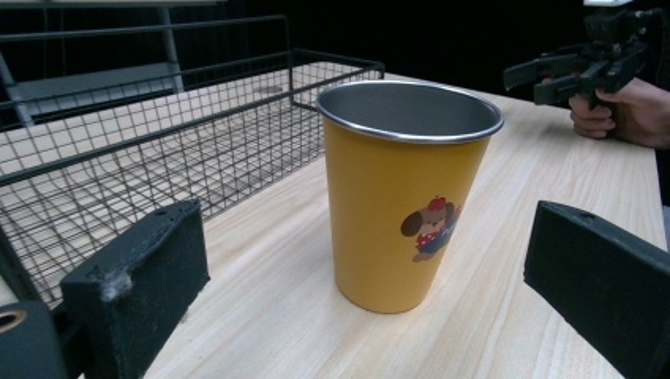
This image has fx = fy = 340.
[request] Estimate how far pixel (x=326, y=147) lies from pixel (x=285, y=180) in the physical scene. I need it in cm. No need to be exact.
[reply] Approx. 17 cm
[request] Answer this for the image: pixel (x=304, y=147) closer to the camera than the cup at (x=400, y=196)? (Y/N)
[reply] N
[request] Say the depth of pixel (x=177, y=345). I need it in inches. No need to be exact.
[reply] Approx. 7 in
